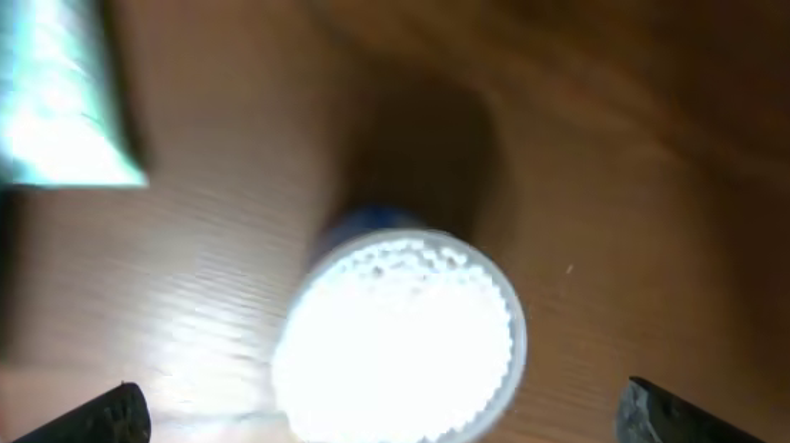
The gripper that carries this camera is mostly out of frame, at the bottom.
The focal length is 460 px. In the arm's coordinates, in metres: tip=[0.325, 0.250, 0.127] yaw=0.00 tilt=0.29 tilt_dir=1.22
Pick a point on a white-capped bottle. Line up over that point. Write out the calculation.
White-capped bottle: pixel (399, 349)
Going straight down, the gripper lands at: (357, 337)
Gap right in the image ≈ 0.013 m
Gap up in the image ≈ -0.004 m
Image right, in the arm's axes = (cos(yaw), sin(yaw)) = (cos(0.00), sin(0.00)) = (1.000, 0.000)
Image up, in the arm's axes = (-sin(yaw), cos(yaw)) = (0.000, 1.000)
Move = gap right · image right + gap up · image up = 0.013 · (1.000, 0.000) + (-0.004) · (0.000, 1.000) = (0.013, -0.004) m
Goal = tip + move = (0.325, 0.250) + (0.013, -0.004) = (0.338, 0.246) m
Length of the move = √(0.013² + (-0.004)²) = 0.014 m
Lined up before moving (within 0.02 m)? 0.014 < 0.02, so yes
